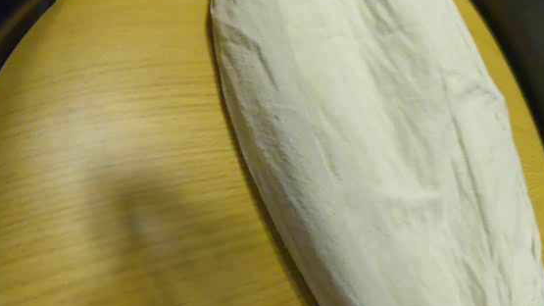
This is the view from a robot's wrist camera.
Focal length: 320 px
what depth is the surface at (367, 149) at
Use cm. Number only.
15.4
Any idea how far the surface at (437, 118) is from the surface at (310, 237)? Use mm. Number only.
150
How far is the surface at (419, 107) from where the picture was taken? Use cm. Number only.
19.7
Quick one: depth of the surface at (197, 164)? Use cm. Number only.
12.3
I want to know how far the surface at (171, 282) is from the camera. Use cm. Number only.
10.0
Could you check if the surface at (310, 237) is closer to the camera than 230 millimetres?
yes
